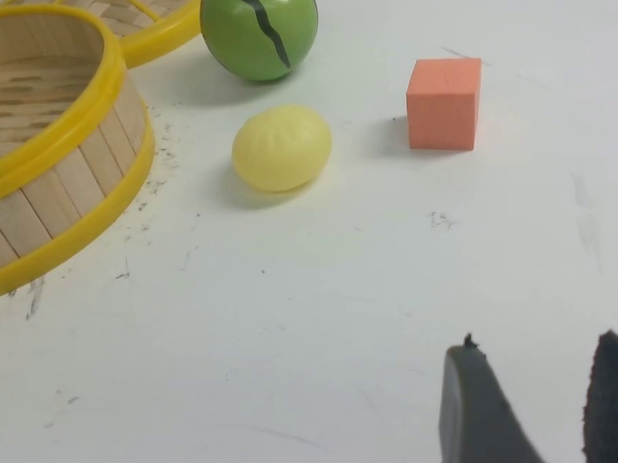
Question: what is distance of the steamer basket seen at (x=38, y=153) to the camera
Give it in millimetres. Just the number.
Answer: 295

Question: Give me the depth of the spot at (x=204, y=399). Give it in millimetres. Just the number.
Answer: 252

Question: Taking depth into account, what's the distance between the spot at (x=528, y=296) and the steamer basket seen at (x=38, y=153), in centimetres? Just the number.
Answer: 22.7

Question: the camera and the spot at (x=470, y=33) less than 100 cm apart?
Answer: yes

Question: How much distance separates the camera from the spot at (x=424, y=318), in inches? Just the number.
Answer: 10.2

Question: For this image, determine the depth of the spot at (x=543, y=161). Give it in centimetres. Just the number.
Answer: 30.9

